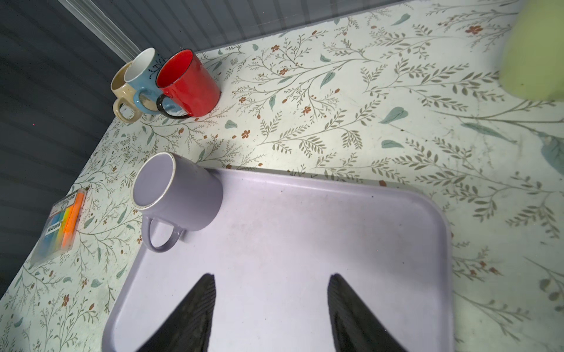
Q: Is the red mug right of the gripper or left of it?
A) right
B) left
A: B)
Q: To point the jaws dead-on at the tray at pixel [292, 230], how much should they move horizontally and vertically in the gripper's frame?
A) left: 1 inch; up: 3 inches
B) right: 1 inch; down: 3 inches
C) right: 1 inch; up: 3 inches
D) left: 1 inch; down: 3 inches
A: B)
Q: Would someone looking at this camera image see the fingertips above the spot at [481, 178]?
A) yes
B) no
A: B)
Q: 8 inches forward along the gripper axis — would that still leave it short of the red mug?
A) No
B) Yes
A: B)
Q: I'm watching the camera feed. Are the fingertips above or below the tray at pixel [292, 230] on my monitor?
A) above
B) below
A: B)
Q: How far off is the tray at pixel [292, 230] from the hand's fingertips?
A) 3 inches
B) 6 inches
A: B)
